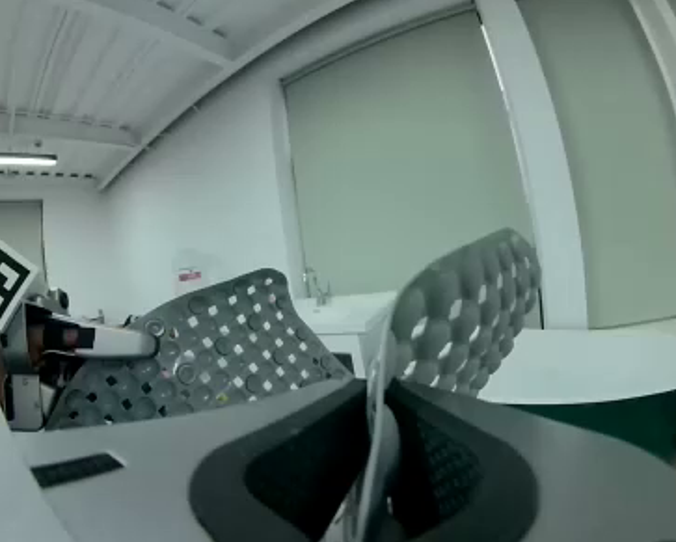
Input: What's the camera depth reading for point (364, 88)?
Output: 1.27 m
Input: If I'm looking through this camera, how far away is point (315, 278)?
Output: 1.99 m
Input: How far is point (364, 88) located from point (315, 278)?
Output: 1.25 m
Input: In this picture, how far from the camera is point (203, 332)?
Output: 0.29 m
